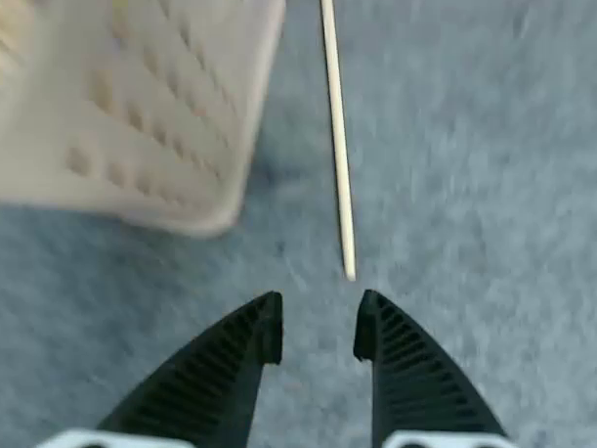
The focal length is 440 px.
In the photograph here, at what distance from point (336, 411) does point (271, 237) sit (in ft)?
0.284

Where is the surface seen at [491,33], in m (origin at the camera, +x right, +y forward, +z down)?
(0.095, 0.216, -0.094)

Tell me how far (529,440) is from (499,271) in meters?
0.076

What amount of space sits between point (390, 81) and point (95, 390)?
0.208 meters

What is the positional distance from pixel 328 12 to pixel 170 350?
0.186 meters

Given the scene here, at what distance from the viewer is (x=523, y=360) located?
0.649 ft

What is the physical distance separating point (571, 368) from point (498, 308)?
41 millimetres

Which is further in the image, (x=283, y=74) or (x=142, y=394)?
(x=283, y=74)

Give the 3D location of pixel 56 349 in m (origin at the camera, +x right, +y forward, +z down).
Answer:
(-0.118, 0.219, 0.061)

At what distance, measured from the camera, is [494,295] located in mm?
201

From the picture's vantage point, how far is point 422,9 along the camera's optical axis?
22.1cm

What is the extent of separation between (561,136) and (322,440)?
181mm

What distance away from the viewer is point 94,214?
22.2 centimetres

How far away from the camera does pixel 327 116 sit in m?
0.218

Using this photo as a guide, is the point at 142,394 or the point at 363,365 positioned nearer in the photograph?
the point at 142,394

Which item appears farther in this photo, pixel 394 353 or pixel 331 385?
pixel 331 385

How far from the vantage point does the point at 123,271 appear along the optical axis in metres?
0.220

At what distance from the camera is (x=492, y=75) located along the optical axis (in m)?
0.213

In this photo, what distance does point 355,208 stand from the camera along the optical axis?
212 mm

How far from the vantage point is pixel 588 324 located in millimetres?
197

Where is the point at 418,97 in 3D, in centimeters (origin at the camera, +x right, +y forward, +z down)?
(5.9, 21.5, -6.2)
